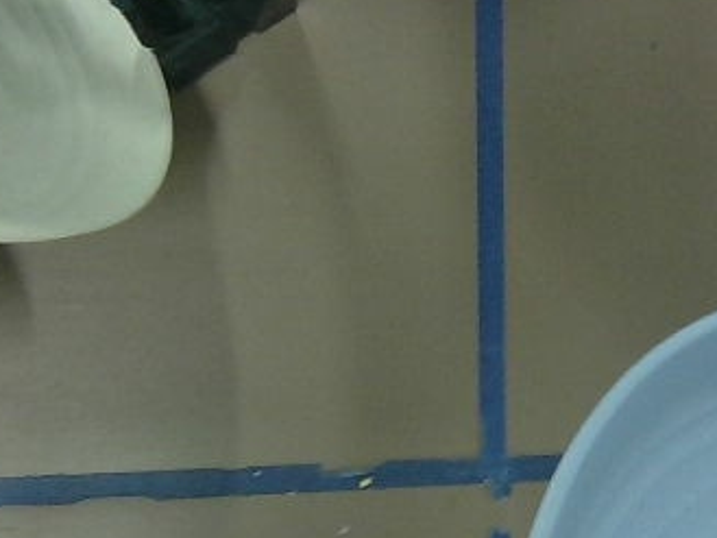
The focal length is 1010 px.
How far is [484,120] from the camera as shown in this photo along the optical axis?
0.37 meters

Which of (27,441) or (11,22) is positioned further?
(27,441)

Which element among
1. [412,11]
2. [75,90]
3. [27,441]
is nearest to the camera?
[75,90]

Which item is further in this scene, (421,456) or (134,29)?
(421,456)

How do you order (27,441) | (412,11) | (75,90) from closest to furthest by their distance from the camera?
(75,90) → (27,441) → (412,11)

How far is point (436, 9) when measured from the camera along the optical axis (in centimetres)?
36.9

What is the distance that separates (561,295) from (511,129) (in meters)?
0.06

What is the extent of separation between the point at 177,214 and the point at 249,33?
6.6cm

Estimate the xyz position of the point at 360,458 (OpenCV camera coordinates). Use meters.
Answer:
(0.001, 0.067, 0.356)

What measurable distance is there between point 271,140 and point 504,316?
0.10m

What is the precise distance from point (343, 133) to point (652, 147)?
0.12 meters

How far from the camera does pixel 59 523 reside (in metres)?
0.34

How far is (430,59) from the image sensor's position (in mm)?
368

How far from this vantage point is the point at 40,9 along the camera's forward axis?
32.3cm

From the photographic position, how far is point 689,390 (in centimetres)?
18.0

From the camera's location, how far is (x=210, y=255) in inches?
13.99

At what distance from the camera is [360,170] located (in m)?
0.36

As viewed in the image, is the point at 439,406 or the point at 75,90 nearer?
the point at 75,90

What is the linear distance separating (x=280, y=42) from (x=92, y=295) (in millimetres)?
108

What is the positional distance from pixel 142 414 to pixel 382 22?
0.16 meters

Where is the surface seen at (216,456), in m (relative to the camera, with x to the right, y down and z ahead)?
(-0.049, 0.065, 0.351)

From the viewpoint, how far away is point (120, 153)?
300 millimetres

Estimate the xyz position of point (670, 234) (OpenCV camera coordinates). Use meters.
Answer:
(0.116, -0.013, 0.374)
